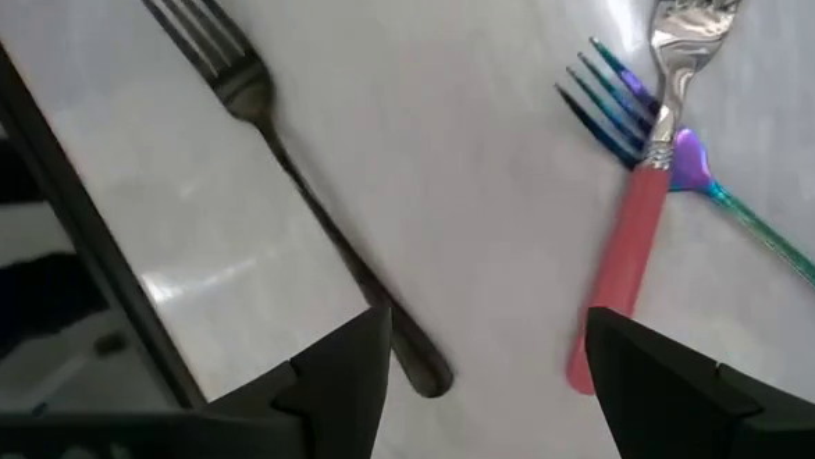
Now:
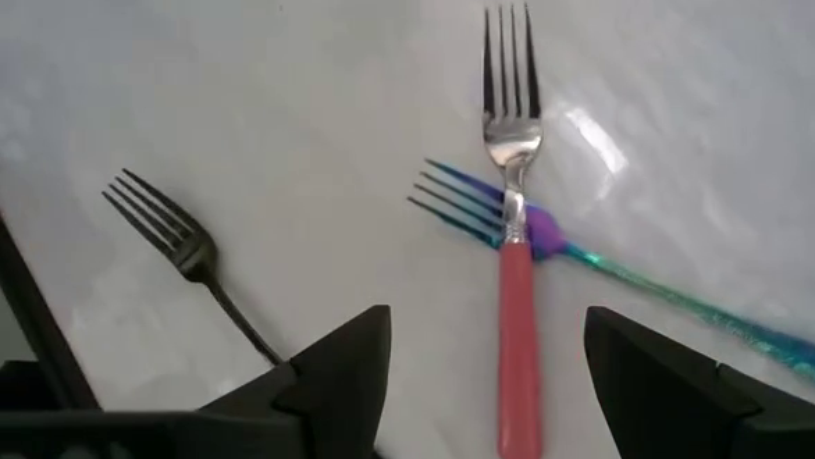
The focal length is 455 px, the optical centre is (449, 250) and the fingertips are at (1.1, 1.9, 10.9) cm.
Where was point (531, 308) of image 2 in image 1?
[647, 241]
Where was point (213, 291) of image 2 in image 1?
[266, 136]
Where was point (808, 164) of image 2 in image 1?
out of view
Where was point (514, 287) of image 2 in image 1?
[635, 218]
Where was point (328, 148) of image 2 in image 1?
out of view
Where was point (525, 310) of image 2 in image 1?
[640, 244]
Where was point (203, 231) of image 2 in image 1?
[259, 58]
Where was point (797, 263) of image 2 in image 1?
out of view
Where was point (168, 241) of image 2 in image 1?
[211, 60]
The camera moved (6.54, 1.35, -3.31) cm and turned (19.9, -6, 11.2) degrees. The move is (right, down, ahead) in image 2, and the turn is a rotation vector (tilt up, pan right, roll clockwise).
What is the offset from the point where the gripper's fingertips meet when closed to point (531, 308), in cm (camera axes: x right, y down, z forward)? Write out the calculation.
Match in image 1: (647, 241)
Lens distortion: small
With the camera's turn undone = (647, 241) rotated by (-19.9, 6, -11.2) degrees = (727, 359)
Shift in x = 727 - 531 = 196 px
Pixels from centre = 727 - 449 = 278 px
Depth = (focal length * move right - pixels from centre * move ahead) / shift = (455 * 6.54 - 278 * (-3.31)) / 196 = (2975.7 - (-920.18)) / 196 = 3895.88 / 196 = 19.9 cm
Right of the camera = (x - centre x) * depth / focal length = (531 - 449) * 19.9 / 455 = 3.6 cm
Down from the camera = (y - centre y) * depth / focal length = (308 - 250) * 19.9 / 455 = 2.5 cm
From the fingertips = (right, down, depth) - fingertips = (3.6, 2.5, 19.9) - (1.1, 1.9, 10.9) = (2.5, 0.6, 9.0) cm
Between the fingers? no
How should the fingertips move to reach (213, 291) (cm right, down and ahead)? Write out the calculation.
Match in image 1: (266, 136)
Lens distortion: small
With the camera's turn undone = (266, 136) rotated by (-19.9, 6, -11.2) degrees = (319, 328)
Shift in x = 319 - 213 = 106 px
Pixels from centre = 319 - 449 = -130 px
Depth = (focal length * move right - pixels from centre * move ahead) / shift = (455 * 6.54 - (-130) * (-3.31)) / 106 = (2975.7 - 430.3) / 106 = 2545.4 / 106 = 24.0 cm
Right of the camera = (x - centre x) * depth / focal length = (213 - 449) * 24.0 / 455 = -12.4 cm
Down from the camera = (y - centre y) * depth / focal length = (291 - 250) * 24.0 / 455 = 2.2 cm
From the fingertips = (right, down, depth) - fingertips = (-12.4, 2.2, 24.0) - (1.1, 1.9, 10.9) = (-13.5, 0.3, 13.1) cm
Between the fingers? no
